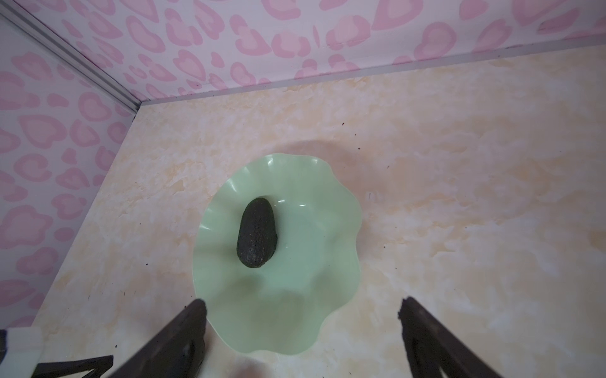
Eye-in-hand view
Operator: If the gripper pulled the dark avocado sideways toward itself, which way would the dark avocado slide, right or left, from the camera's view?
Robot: Right
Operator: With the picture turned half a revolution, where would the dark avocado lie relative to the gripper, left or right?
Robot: Right
